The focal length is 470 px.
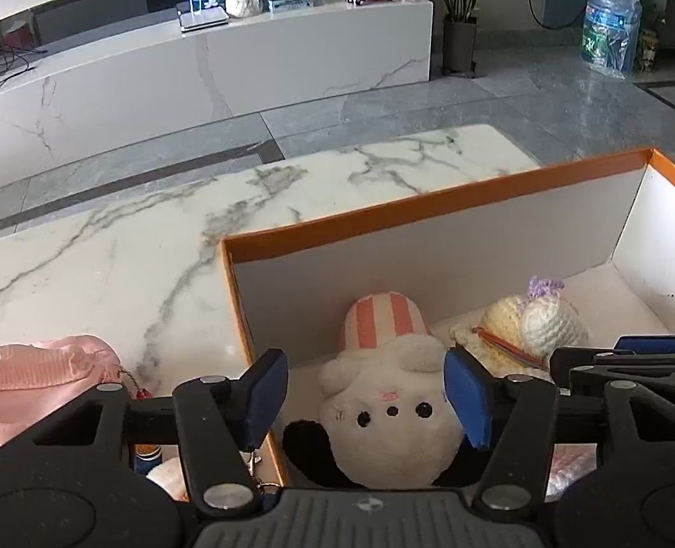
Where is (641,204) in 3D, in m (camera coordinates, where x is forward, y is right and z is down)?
(0.293, 0.221, -0.048)

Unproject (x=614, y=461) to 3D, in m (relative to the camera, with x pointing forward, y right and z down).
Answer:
(0.062, 0.043, 0.031)

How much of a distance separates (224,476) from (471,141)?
486mm

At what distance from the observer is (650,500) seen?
0.167 ft

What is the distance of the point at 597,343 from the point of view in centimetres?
29.2

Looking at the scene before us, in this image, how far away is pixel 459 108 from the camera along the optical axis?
4.653 feet

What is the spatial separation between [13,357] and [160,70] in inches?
49.07

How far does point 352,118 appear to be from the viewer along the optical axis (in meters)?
1.376

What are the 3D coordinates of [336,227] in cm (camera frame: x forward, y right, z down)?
(22.6, -0.1, -2.2)

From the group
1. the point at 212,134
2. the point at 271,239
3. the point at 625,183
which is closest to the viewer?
the point at 271,239

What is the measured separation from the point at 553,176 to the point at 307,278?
0.154 m

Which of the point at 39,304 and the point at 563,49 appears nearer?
the point at 39,304

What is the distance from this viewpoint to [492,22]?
5.825 ft

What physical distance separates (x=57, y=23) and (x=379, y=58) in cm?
111.3

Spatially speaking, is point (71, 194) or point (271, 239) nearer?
point (271, 239)

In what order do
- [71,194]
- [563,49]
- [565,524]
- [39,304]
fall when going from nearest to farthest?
[565,524] < [39,304] < [71,194] < [563,49]

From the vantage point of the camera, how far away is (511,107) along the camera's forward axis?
1426 millimetres

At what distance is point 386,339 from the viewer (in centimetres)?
22.6

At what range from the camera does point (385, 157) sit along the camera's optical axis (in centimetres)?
46.9

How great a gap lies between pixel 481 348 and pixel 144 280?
0.264 metres

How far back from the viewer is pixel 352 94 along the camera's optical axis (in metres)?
1.495

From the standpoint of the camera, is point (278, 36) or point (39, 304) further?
point (278, 36)

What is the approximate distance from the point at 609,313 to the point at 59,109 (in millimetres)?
1437
